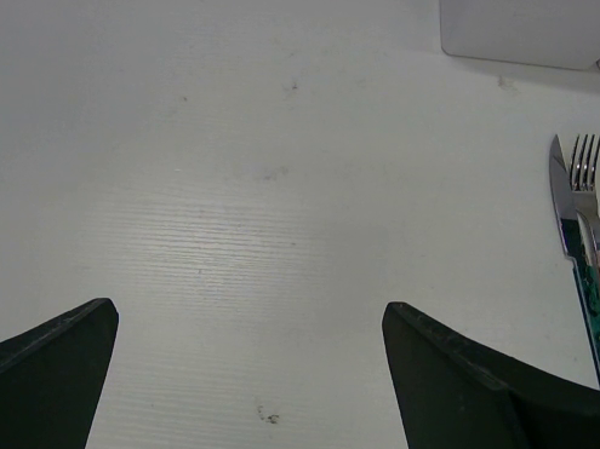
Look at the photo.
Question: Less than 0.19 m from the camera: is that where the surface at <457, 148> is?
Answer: No.

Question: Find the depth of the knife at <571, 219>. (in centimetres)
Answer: 40.0 cm.

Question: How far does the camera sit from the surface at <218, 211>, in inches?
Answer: 14.6 in.

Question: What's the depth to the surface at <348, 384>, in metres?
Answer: 0.334 m.

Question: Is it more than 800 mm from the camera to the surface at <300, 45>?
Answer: No.

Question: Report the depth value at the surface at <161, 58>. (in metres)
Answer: 0.415 m.

